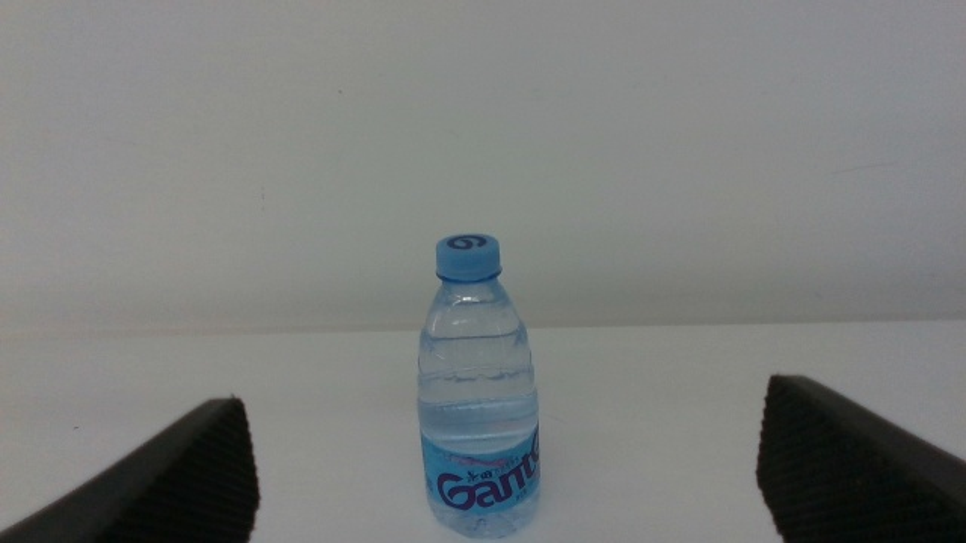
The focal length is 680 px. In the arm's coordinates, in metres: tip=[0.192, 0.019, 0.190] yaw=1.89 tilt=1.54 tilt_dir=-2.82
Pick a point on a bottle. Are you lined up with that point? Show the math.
Bottle: pixel (477, 389)
Going straight down, the gripper lands: below the image
Gap right in the image ≈ -0.007 m
Gap up in the image ≈ 0.190 m
Image right, in the arm's axes = (cos(yaw), sin(yaw)) = (cos(1.89), sin(1.89)) = (-0.314, 0.949)
Image up, in the arm's axes = (-sin(yaw), cos(yaw)) = (-0.949, -0.314)
Move = gap right × image right + gap up × image up = -0.007 × (-0.314, 0.949) + 0.190 × (-0.949, -0.314) = (-0.178, -0.066) m
New position = tip + move = (0.192, 0.019) + (-0.178, -0.066) = (0.014, -0.047) m
Length of the move = √((-0.178)² + (-0.066)²) = 0.190 m
Lined up (within 0.02 m)? 0.190 ≥ 0.02, so no
